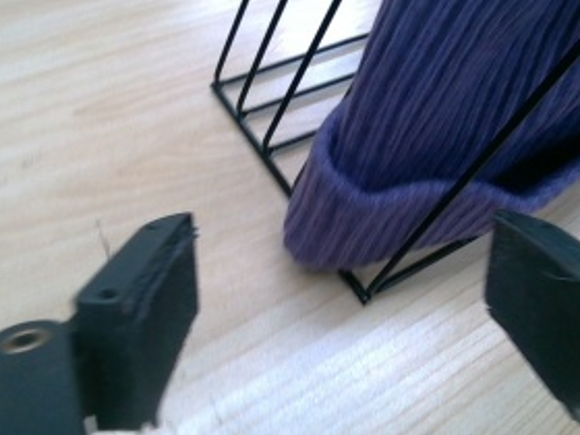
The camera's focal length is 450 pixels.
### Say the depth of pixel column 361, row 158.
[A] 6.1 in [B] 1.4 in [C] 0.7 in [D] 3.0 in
[A] 6.1 in

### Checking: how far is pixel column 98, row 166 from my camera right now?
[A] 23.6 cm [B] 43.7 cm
[A] 23.6 cm

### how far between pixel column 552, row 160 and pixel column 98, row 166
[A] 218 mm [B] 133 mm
[A] 218 mm

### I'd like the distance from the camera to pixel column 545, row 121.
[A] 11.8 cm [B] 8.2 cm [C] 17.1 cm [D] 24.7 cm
[C] 17.1 cm

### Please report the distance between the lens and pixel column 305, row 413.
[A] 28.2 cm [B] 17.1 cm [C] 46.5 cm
[B] 17.1 cm

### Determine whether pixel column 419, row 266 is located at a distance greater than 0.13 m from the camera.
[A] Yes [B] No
[A] Yes

